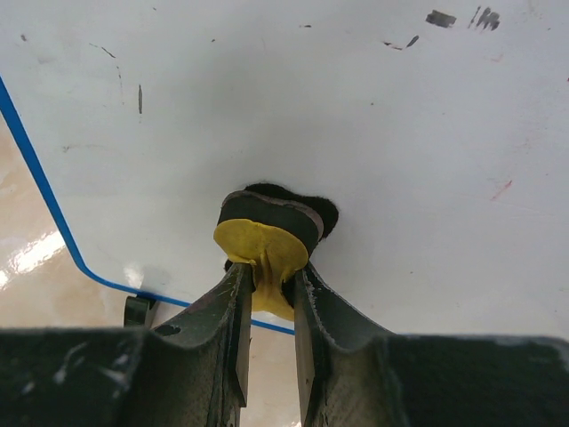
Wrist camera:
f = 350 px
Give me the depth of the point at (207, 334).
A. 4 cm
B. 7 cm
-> B.
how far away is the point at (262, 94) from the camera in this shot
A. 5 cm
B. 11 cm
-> B.
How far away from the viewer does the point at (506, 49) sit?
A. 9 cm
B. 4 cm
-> A.
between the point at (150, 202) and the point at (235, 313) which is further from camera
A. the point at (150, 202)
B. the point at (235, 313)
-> A.
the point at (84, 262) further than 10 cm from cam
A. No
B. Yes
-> B.
